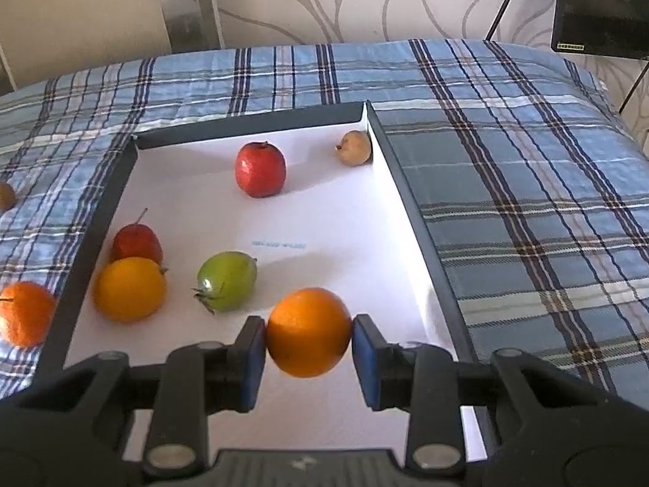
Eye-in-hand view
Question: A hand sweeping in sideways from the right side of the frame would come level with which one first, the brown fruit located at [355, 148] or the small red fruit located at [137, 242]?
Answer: the brown fruit

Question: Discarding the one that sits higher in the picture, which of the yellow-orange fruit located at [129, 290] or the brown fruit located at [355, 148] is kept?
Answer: the yellow-orange fruit

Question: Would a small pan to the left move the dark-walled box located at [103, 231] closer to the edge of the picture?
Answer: no

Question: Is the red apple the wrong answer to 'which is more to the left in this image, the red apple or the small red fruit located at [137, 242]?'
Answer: yes

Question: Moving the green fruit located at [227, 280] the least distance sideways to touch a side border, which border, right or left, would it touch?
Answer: left

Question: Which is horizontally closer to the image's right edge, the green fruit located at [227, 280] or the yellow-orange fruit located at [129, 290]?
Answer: the green fruit

